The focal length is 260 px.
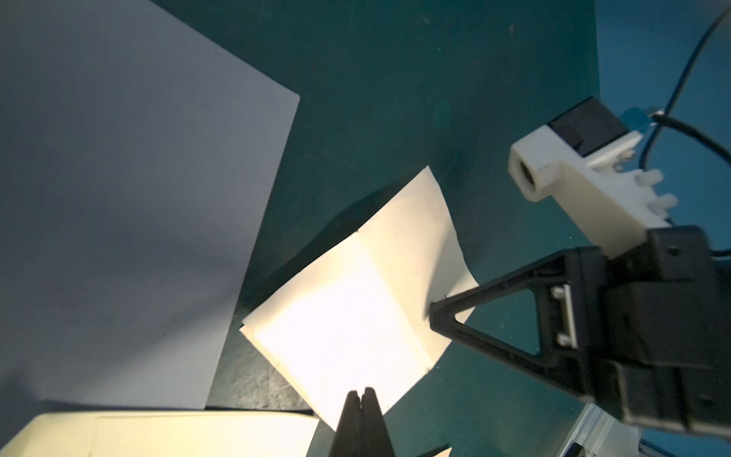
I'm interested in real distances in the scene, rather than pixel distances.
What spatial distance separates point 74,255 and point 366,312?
0.417 feet

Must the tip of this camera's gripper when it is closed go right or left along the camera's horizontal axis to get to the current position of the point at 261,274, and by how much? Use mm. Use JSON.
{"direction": "left", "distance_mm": 47}

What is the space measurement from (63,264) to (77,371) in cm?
3.8

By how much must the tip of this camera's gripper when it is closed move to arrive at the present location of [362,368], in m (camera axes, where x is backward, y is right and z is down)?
(-0.060, 0.001, 0.019)

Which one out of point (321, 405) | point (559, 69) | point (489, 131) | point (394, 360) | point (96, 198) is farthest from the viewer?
point (559, 69)

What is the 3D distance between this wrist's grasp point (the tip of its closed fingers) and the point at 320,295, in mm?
54

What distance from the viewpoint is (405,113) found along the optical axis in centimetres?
15.1

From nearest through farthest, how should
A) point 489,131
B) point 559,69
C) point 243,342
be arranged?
point 243,342 < point 489,131 < point 559,69

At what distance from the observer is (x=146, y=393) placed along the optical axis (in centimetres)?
10.5

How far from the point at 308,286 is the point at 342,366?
51mm

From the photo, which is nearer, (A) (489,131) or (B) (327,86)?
(B) (327,86)

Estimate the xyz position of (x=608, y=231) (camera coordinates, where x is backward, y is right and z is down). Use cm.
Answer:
(-12.3, 11.9, -0.7)

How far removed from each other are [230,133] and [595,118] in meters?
0.184

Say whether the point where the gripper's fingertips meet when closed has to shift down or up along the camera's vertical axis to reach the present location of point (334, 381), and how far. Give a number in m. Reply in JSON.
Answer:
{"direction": "down", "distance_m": 0.021}

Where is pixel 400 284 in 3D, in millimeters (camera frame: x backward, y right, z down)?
(-163, 25, 22)

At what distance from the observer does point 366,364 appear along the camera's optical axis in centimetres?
15.7

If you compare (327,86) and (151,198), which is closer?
(151,198)

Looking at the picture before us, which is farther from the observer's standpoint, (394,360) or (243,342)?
(394,360)

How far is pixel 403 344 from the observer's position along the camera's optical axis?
6.65 inches

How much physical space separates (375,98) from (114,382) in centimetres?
16.9

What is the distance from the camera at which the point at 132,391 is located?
0.102 m

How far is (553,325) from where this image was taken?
0.405 feet

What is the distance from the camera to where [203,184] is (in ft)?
0.350

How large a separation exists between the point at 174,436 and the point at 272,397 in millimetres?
42

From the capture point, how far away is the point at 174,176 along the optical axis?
4.00 inches

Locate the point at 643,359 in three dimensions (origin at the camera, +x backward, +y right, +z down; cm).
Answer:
(-9.9, 11.1, 4.1)

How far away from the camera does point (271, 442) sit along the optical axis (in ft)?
0.436
